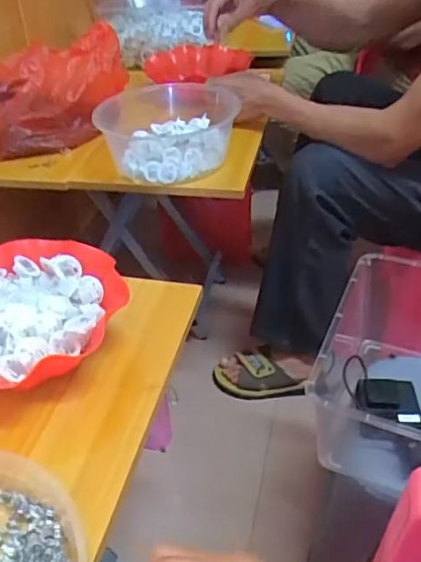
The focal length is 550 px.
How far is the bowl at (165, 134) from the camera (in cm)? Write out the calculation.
Edges: (92, 113), (238, 113)
Physical span ≈ 25.0 cm
Apparent span = 238 − 92 = 146 px
Distance = focal length × physical span / apparent span = 550 × 25.0 / 146 = 94.2 cm
